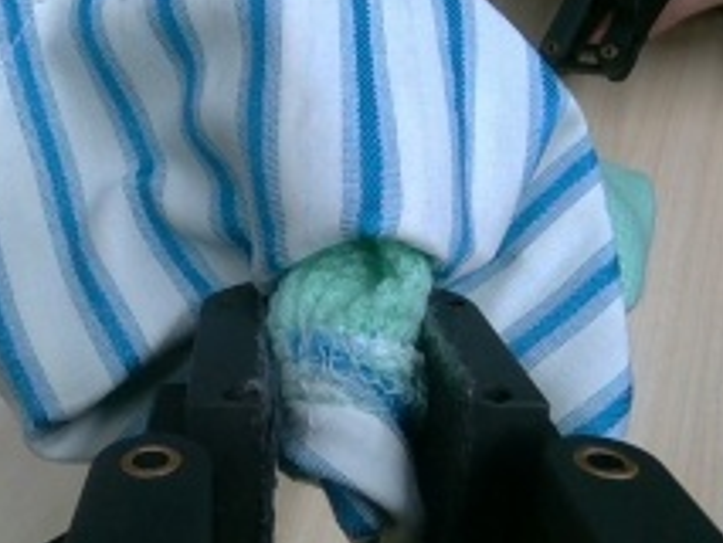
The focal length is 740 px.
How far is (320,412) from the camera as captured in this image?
87 millimetres

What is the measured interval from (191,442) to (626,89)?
343mm

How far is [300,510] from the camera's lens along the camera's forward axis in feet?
0.848

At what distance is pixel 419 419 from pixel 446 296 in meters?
0.018

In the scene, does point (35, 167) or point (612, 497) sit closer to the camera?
point (612, 497)

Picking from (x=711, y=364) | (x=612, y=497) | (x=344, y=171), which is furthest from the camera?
(x=711, y=364)

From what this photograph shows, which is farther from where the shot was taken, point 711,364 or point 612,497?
point 711,364

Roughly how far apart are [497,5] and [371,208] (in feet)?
1.022

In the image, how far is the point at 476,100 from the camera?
0.100m

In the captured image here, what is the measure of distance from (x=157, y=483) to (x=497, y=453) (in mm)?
35

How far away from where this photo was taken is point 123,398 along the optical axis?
112 mm

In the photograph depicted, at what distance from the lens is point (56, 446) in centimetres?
10.8

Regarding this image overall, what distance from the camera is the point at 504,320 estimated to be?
10.9 centimetres

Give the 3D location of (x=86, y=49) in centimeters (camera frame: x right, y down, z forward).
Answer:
(-3.9, -3.1, 10.0)

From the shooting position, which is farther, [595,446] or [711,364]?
[711,364]

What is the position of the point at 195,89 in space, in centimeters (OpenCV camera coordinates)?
(-2.2, -2.4, 9.7)

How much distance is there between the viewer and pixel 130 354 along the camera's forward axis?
10.4 cm

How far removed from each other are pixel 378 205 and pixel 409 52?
0.82 inches

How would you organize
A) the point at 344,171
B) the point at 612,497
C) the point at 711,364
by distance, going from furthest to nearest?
the point at 711,364, the point at 344,171, the point at 612,497

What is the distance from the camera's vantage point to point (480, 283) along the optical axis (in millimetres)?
110

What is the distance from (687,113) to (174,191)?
12.88 inches

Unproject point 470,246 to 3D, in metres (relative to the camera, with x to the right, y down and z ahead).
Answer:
(0.014, -0.003, 0.098)

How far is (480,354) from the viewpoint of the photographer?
8.7 centimetres
